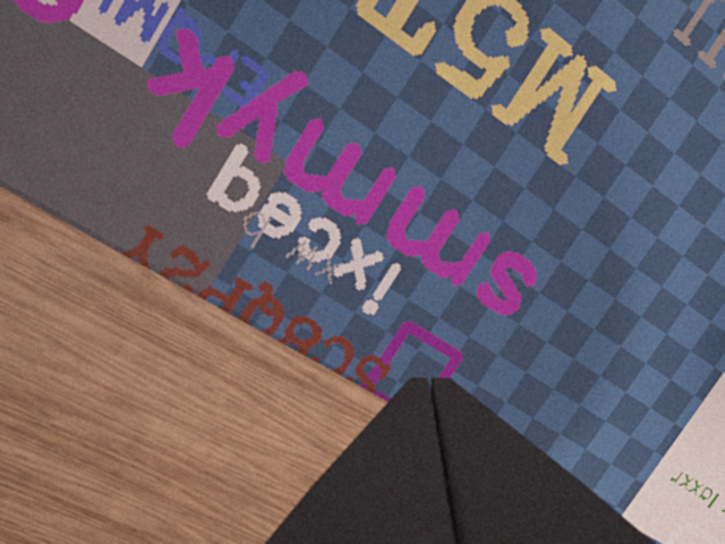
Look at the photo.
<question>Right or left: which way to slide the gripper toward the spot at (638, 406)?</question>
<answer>Right.</answer>
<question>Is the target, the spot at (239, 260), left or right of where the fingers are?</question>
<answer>Left.</answer>
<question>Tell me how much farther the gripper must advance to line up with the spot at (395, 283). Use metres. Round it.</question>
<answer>0.05 metres.</answer>
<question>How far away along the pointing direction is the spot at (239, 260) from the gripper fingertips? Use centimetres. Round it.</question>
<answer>4 centimetres.</answer>
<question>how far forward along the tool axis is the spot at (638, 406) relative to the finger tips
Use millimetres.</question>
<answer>46 millimetres.</answer>
